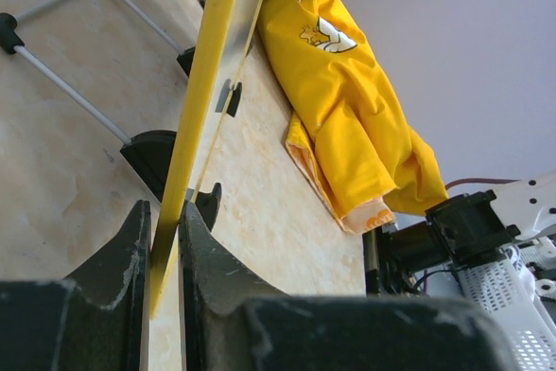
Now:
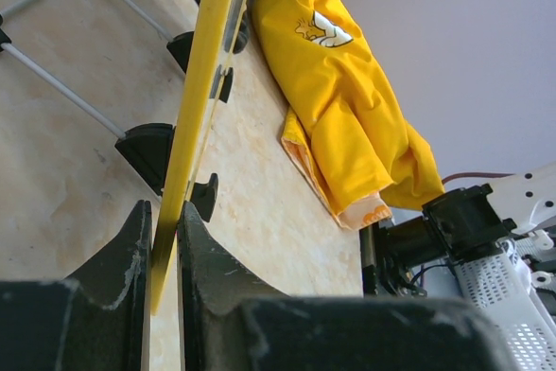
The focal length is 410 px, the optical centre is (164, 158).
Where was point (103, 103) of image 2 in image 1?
[112, 105]
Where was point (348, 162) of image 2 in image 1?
[352, 166]
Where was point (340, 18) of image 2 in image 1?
[345, 24]
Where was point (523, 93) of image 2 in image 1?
[526, 99]
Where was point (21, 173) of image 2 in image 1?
[34, 171]
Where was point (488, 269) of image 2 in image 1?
[492, 275]
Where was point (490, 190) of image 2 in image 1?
[494, 197]
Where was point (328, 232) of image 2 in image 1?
[332, 235]
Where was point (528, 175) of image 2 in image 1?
[532, 182]
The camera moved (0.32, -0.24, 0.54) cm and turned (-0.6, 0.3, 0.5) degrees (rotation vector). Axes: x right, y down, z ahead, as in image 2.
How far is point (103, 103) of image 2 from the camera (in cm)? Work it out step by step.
In image 1: (112, 105)
Lens distortion: small
With the camera's turn undone = (112, 105) rotated by (0.6, -0.3, -0.5) degrees = (109, 101)
Disparity in x = 109 − 103 = 6 px, too small to triangulate
Depth ≈ 27.0 cm
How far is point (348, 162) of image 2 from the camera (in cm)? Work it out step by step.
In image 1: (352, 166)
Lens distortion: small
With the camera's turn undone = (352, 166) rotated by (0.6, -0.3, -0.5) degrees = (349, 160)
Disparity in y = 160 − 162 = -2 px, too small to triangulate
Depth ≈ 50.5 cm
